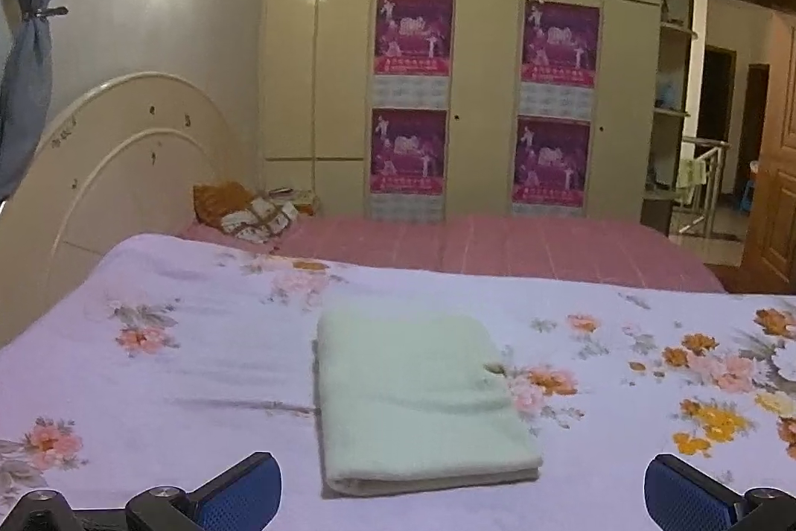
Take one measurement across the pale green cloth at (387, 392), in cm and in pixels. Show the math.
Physical span ≈ 18.4 cm
Edge pixels: (314, 400), (508, 380)
Span in pixels = √((508 − 314)² + (400 − 380)²) = 195 px
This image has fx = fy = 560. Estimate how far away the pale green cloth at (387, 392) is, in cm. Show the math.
Distance from the camera = focal length × physical span / span in pixels = 560 × 18.4 / 195 = 52.8 cm
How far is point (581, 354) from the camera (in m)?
0.672
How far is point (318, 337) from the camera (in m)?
0.610
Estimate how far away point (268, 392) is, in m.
0.544
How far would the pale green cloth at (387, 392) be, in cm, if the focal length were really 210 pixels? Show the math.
Distance from the camera = focal length × physical span / span in pixels = 210 × 18.4 / 195 = 19.8 cm
